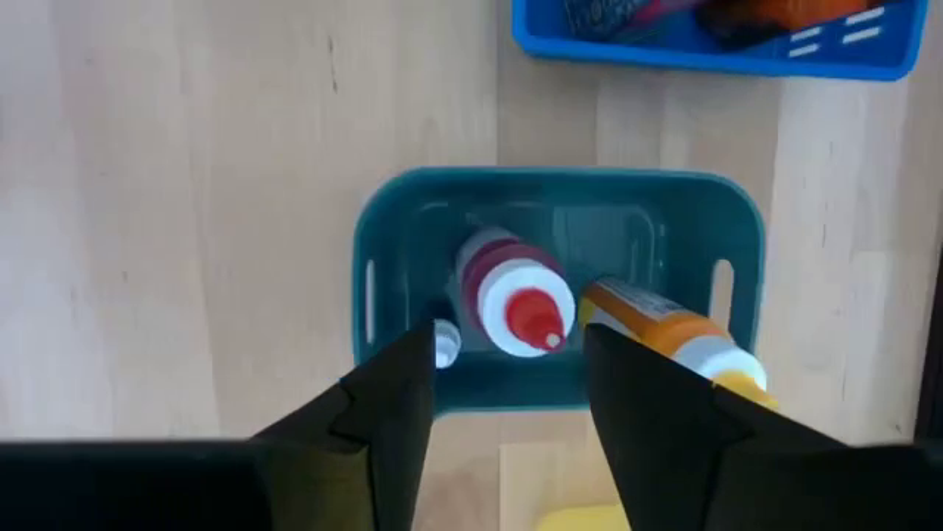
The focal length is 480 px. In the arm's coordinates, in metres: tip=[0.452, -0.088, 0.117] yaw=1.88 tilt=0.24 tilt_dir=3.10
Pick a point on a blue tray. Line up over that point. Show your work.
Blue tray: at (859, 46)
Going straight down, the gripper lands at: (500, 316)
Offset right in the picture ≈ 0.155 m
Offset up in the picture ≈ 0.094 m
Picture right, in the arm's axes = (cos(yaw), sin(yaw)) = (cos(1.88), sin(1.88)) = (-0.304, 0.953)
Picture up, in the arm's axes = (-sin(yaw), cos(yaw)) = (-0.953, -0.304)
Move = offset right × picture right + offset up × picture up = 0.155 × (-0.304, 0.953) + 0.094 × (-0.953, -0.304) = (-0.137, 0.119) m
New position = tip + move = (0.452, -0.088) + (-0.137, 0.119) = (0.315, 0.031) m
Length of the move = √((-0.137)² + 0.119²) = 0.181 m
Lined up to begin with (within 0.02 m)? 0.181 ≥ 0.02, so no
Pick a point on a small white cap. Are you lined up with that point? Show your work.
Small white cap: at (447, 331)
Going straight down, the gripper lands at: (500, 316)
Offset right in the picture ≈ -0.012 m
Offset up in the picture ≈ -0.022 m
Picture right, in the arm's axes = (cos(yaw), sin(yaw)) = (cos(1.88), sin(1.88)) = (-0.304, 0.953)
Picture up, in the arm's axes = (-sin(yaw), cos(yaw)) = (-0.953, -0.304)
Move = offset right × picture right + offset up × picture up = -0.012 × (-0.304, 0.953) + (-0.022) × (-0.953, -0.304) = (0.025, -0.005) m
New position = tip + move = (0.452, -0.088) + (0.025, -0.005) = (0.477, -0.093) m
Length of the move = √(0.025² + (-0.005)²) = 0.025 m
Lined up (within 0.02 m)? 0.025 ≥ 0.02, so no
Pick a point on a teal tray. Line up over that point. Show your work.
Teal tray: at (640, 226)
Going straight down, the gripper lands at: (500, 316)
Offset right in the picture ≈ 0.084 m
Offset up in the picture ≈ 0.019 m
Picture right, in the arm's axes = (cos(yaw), sin(yaw)) = (cos(1.88), sin(1.88)) = (-0.304, 0.953)
Picture up, in the arm's axes = (-sin(yaw), cos(yaw)) = (-0.953, -0.304)
Move = offset right × picture right + offset up × picture up = 0.084 × (-0.304, 0.953) + 0.019 × (-0.953, -0.304) = (-0.044, 0.074) m
New position = tip + move = (0.452, -0.088) + (-0.044, 0.074) = (0.408, -0.014) m
Length of the move = √((-0.044)² + 0.074²) = 0.086 m
Lined up to begin with (within 0.02 m)? 0.086 ≥ 0.02, so no
